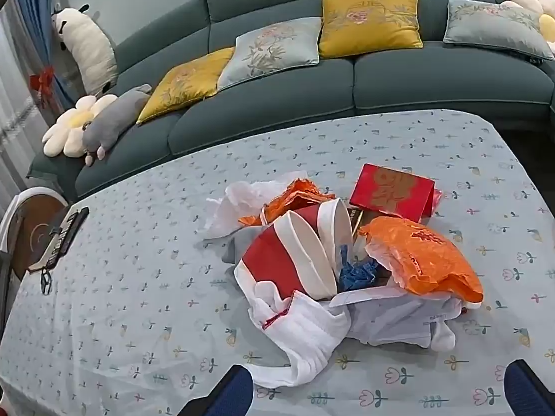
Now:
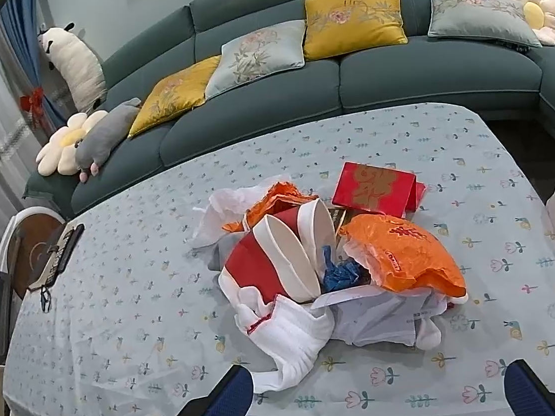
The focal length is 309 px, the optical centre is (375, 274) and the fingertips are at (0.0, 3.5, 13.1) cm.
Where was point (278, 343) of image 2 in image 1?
[293, 339]
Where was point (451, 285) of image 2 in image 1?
[471, 291]
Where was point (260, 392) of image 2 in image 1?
[272, 387]
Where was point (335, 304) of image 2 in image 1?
[353, 303]
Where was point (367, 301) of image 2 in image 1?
[386, 302]
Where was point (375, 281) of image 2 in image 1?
[397, 283]
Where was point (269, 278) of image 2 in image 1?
[287, 274]
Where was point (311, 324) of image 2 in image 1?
[328, 322]
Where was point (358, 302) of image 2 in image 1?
[377, 303]
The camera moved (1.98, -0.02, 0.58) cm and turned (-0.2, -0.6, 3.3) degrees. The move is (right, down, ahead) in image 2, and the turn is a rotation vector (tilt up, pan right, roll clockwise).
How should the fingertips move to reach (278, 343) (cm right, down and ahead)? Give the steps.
Same point in image 1: (293, 339)
Lens distortion: too large to triangulate
Estimated depth ~ 25.3 cm
Right of the camera ~ -8.5 cm
Down from the camera ~ 6.0 cm
Offset = (right, down, depth) - fingertips = (-8.5, 6.0, 25.3) - (0.0, 3.5, 13.1) = (-8.5, 2.5, 12.2) cm
Between the fingers? no
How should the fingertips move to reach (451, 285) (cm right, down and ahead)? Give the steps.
Same point in image 1: (471, 291)
Lens distortion: too large to triangulate
Estimated depth ~ 21.8 cm
Right of the camera = (x - centre x) * depth / focal length = (451 - 375) * 21.8 / 309 = 5.4 cm
Down from the camera = (y - centre y) * depth / focal length = (285 - 274) * 21.8 / 309 = 0.8 cm
Offset = (right, down, depth) - fingertips = (5.4, 0.8, 21.8) - (0.0, 3.5, 13.1) = (5.4, -2.7, 8.7) cm
Between the fingers? no
